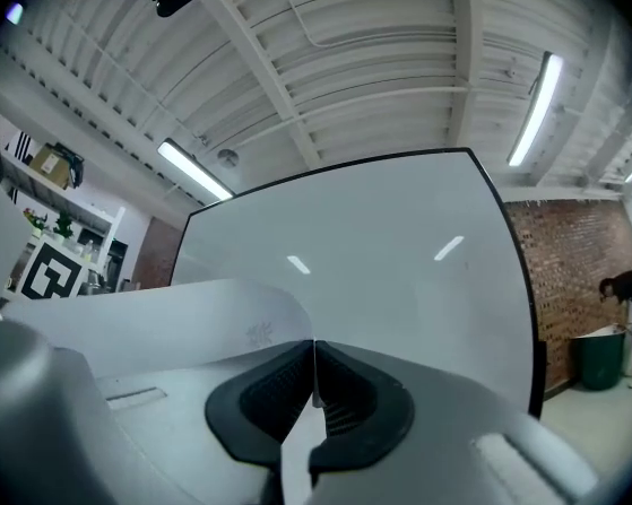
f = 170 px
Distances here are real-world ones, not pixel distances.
Q: For the log: distance between the spot at (269,266) and the spot at (317,211)?
A: roughly 7.7 in
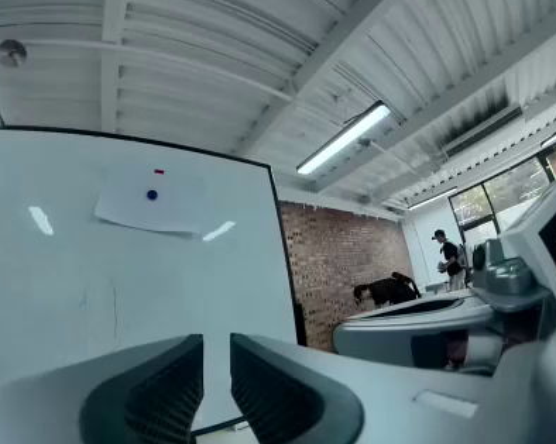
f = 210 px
Q: For the log: distance between the spot at (325,326) and the spot at (322,292)?
A: roughly 18.1 in
